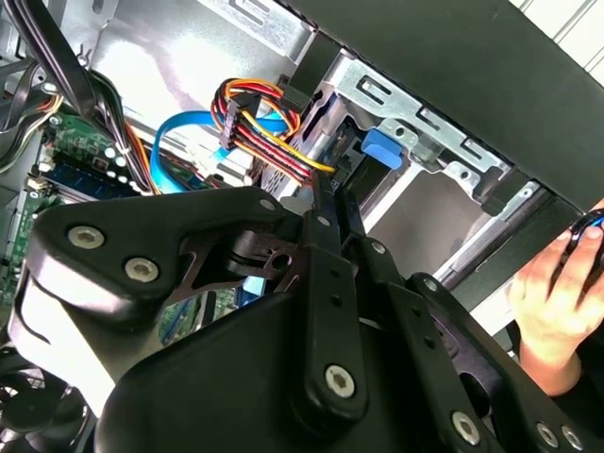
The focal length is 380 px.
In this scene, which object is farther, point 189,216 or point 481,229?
point 481,229

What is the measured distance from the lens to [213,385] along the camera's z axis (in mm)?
63

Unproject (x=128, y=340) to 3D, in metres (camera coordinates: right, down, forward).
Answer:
(-0.033, 0.022, 0.071)

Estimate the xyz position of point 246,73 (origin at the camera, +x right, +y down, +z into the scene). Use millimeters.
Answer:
(-41, -113, 280)

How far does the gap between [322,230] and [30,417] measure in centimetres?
34.0

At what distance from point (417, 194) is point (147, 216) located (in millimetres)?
204

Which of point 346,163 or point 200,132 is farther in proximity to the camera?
point 200,132

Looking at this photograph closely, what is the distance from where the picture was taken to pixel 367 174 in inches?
6.31

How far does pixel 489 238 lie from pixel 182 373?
0.145 metres

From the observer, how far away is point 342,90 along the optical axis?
125 millimetres

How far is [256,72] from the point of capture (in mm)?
280

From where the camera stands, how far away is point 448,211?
214 millimetres

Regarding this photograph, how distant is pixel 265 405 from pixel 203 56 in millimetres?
267

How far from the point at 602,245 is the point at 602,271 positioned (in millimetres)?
24

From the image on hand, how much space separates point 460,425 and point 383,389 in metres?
0.016

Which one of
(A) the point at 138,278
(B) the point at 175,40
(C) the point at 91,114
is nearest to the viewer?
(A) the point at 138,278

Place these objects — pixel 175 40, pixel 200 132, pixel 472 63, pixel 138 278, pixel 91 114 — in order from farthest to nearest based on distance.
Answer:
1. pixel 200 132
2. pixel 175 40
3. pixel 91 114
4. pixel 472 63
5. pixel 138 278

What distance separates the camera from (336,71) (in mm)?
121

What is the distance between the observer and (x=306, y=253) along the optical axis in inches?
4.00

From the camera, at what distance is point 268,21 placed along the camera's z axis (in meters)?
0.112

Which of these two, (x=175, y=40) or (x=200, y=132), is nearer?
(x=175, y=40)

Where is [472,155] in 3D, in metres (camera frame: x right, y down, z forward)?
(0.065, -0.026, 0.140)

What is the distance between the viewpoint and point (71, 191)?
0.282m
